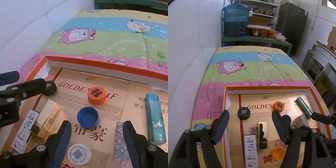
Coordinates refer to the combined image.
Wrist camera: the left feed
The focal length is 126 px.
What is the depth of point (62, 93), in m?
0.223
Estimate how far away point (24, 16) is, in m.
0.264
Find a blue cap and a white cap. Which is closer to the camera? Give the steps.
Blue cap: at (88, 116), depth ≈ 18.0 cm
White cap: at (79, 154), depth ≈ 14.6 cm
Comparison: 14.6 < 18.0
Closer to the camera: white cap
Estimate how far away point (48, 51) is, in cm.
32.1
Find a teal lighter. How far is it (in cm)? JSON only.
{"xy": [156, 118], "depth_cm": 16.3}
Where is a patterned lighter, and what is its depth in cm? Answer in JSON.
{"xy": [120, 153], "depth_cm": 13.6}
